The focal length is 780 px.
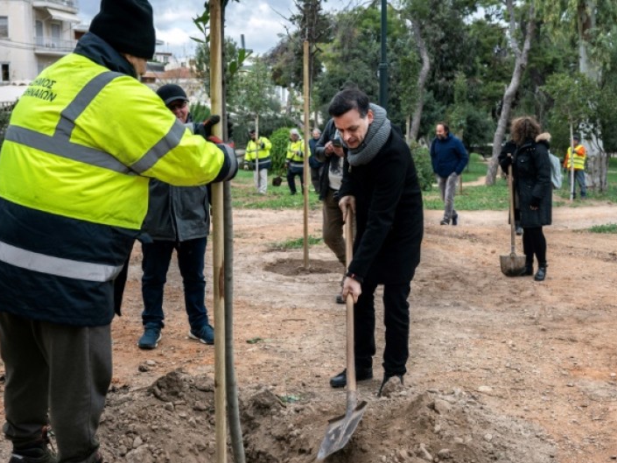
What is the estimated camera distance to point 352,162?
4.68 metres

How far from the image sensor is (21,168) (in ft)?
9.45

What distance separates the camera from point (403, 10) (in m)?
34.0

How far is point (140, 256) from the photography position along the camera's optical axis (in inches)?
421

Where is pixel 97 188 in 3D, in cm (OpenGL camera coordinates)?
(-76, 15, -285)

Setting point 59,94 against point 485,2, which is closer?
point 59,94

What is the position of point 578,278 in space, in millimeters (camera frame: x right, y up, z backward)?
(3242, -569, -9269)

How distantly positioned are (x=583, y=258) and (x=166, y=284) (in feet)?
19.4

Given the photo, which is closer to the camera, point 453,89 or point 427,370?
point 427,370

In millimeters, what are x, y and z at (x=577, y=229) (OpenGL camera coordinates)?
(5139, 33, -14742)

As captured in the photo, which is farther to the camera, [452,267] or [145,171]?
[452,267]

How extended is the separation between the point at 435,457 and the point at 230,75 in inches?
80.1

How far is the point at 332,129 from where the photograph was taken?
724 cm

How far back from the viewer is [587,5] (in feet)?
79.0

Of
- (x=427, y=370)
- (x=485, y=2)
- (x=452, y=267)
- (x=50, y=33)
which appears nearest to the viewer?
(x=427, y=370)

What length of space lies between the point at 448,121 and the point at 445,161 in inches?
738

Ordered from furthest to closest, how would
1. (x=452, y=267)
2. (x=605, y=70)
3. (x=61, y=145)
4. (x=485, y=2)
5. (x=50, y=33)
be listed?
1. (x=50, y=33)
2. (x=485, y=2)
3. (x=605, y=70)
4. (x=452, y=267)
5. (x=61, y=145)

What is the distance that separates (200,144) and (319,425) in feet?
6.39

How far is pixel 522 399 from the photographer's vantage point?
4925 millimetres

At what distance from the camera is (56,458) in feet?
11.0

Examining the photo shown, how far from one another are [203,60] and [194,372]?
2139 mm

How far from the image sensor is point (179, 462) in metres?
3.81

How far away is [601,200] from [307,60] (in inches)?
609
